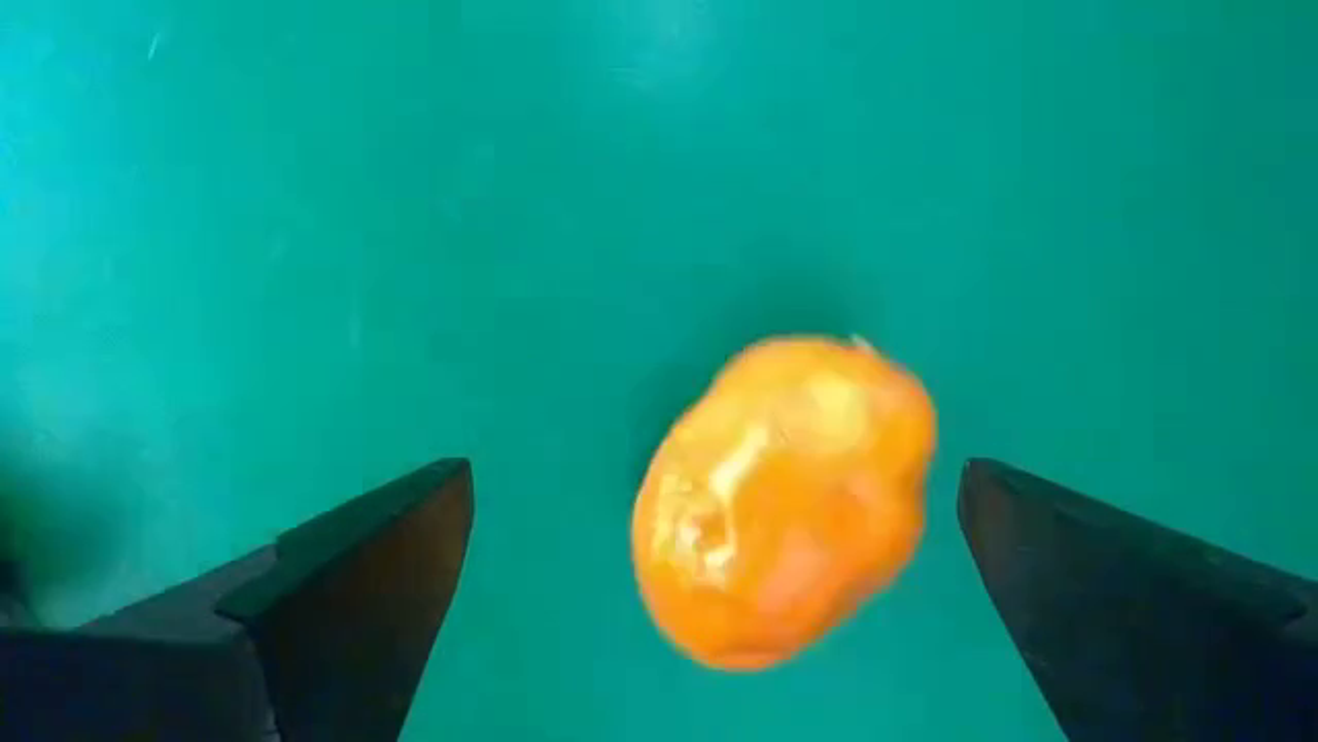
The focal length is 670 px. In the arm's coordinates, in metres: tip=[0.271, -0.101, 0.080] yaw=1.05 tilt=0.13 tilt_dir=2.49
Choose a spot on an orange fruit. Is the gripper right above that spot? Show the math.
Orange fruit: at (783, 501)
Spot straight below the gripper: (692, 369)
Offset right in the picture ≈ 0.019 m
Offset up in the picture ≈ -0.021 m
Picture right, in the arm's axes = (cos(yaw), sin(yaw)) = (cos(1.05), sin(1.05)) = (0.498, 0.867)
Picture up, in the arm's axes = (-sin(yaw), cos(yaw)) = (-0.867, 0.498)
Move = offset right × picture right + offset up × picture up = 0.019 × (0.498, 0.867) + (-0.021) × (-0.867, 0.498) = (0.028, 0.006) m
Goal = tip + move = (0.271, -0.101) + (0.028, 0.006) = (0.299, -0.095) m
Length of the move = √(0.028² + 0.006²) = 0.029 m
Lined up (within 0.02 m)? 0.029 ≥ 0.02, so no
